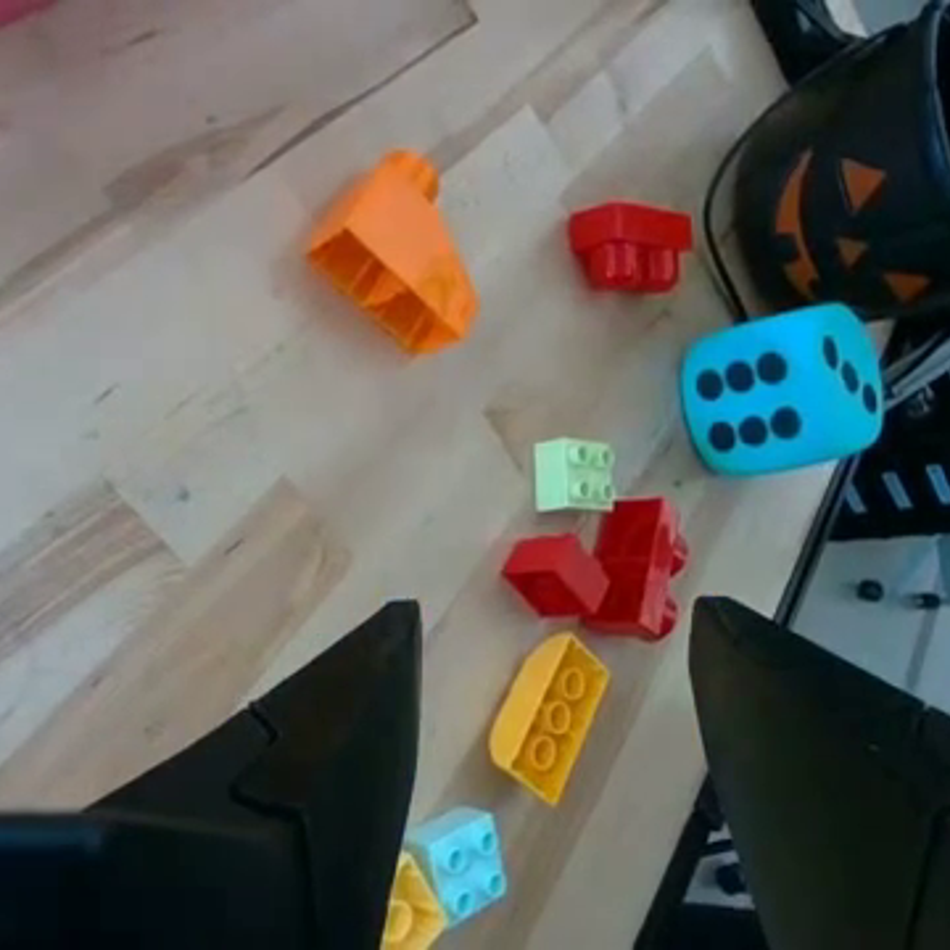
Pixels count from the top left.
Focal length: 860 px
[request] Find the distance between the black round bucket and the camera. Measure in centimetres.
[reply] 45.3 centimeters.
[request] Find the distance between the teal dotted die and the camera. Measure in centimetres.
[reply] 43.4 centimeters.
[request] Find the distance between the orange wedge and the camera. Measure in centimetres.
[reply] 31.4 centimeters.
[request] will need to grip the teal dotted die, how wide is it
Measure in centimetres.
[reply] Probably around 10.8 centimeters.
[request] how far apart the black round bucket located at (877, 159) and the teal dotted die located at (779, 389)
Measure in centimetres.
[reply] roughly 14.0 centimeters
